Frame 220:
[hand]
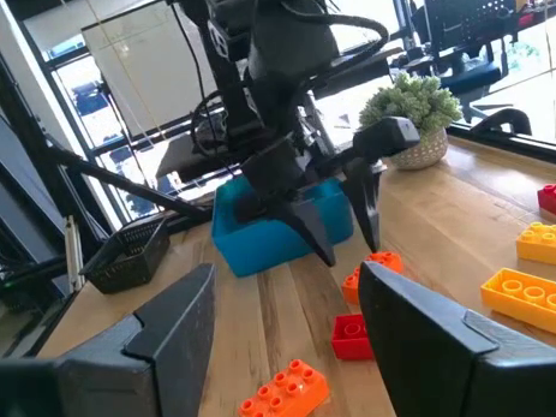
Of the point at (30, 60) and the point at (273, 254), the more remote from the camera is the point at (30, 60).
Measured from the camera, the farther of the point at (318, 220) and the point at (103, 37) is the point at (103, 37).
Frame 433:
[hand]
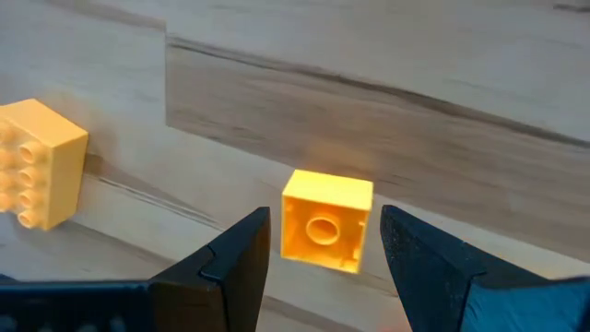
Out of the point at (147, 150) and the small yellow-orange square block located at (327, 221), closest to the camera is the small yellow-orange square block located at (327, 221).
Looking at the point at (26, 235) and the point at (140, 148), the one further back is the point at (26, 235).
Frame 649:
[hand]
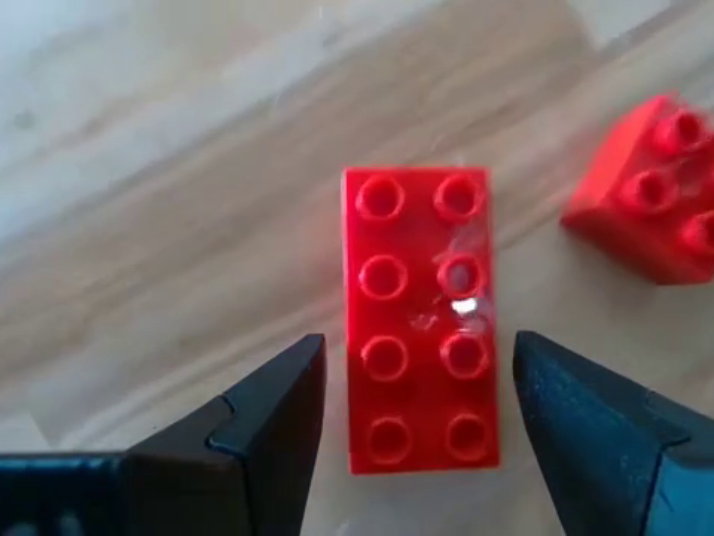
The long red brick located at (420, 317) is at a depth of 0.1 m.
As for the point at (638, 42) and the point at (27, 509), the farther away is the point at (638, 42).
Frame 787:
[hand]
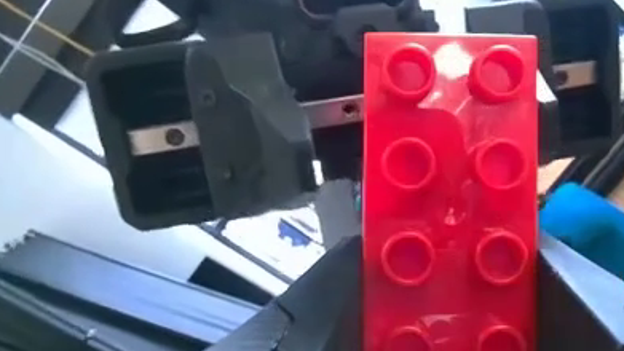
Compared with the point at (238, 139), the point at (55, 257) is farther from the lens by 2.9 m.
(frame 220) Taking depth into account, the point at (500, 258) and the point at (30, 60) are 3.7 m apart.
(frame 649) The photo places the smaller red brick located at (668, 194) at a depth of 0.1 m.
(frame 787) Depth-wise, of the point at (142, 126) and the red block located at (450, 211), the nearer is the red block located at (450, 211).
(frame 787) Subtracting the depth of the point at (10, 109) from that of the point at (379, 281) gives -3.3 m.
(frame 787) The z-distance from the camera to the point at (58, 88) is 3.4 m.
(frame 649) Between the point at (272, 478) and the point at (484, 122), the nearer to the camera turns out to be the point at (272, 478).
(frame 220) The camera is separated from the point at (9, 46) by 3.0 m.
